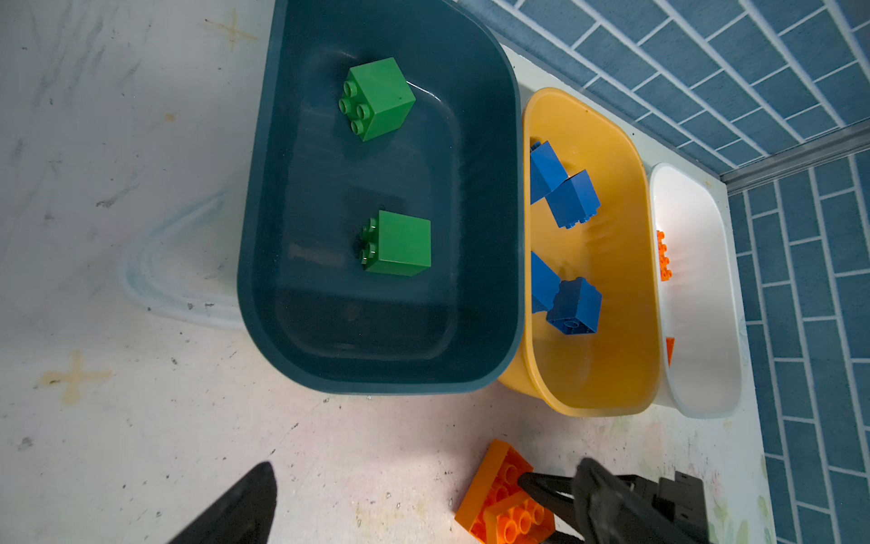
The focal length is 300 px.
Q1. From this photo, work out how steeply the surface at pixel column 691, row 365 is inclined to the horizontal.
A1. 64°

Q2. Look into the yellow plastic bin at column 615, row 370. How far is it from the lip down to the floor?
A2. 6cm

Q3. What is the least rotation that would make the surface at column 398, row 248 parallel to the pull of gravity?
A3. 89°

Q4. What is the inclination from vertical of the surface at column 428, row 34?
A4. 11°

